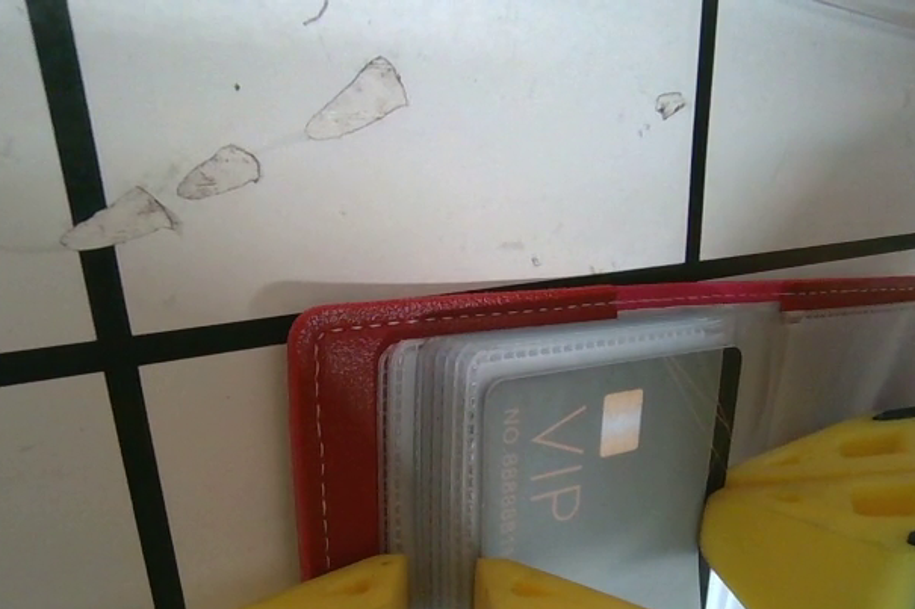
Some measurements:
**To center the grey credit card on the gripper's axis, what sideways and vertical motion is required?**
The move is 2.8 cm right and 1.2 cm up.

**Must the jaws be moved left so they line up with the red cover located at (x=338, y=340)?**
Yes.

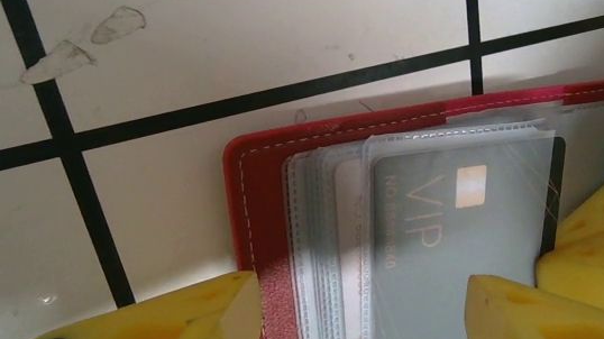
**To center the red cover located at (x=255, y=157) on the gripper's axis, what sideways and vertical motion is required?**
The move is 2.4 cm left and 2.4 cm up.

**Must the jaws be moved left so they line up with the grey credit card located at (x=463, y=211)?**
No.

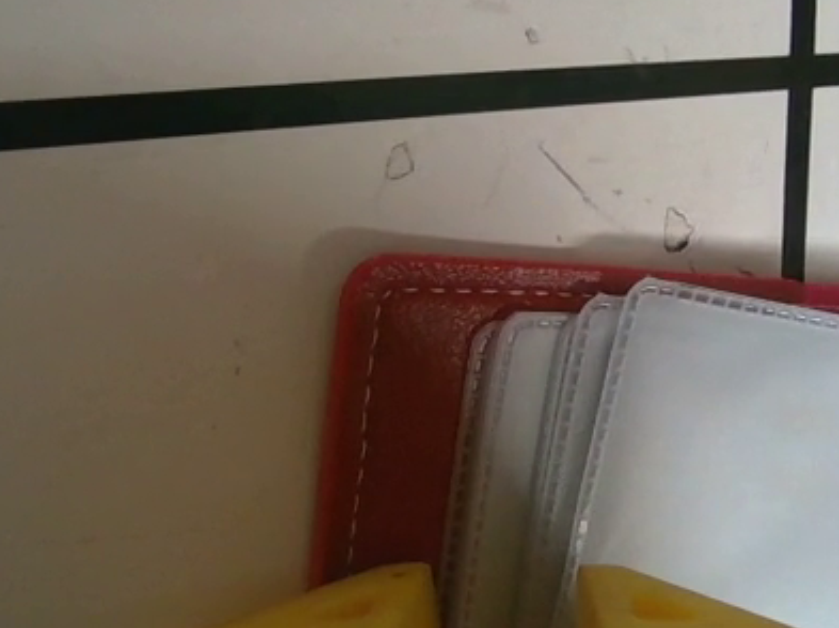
**To center the red card holder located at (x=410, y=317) on the gripper's axis, what sideways and vertical motion is required?**
The move is 0.9 cm left and 3.2 cm up.

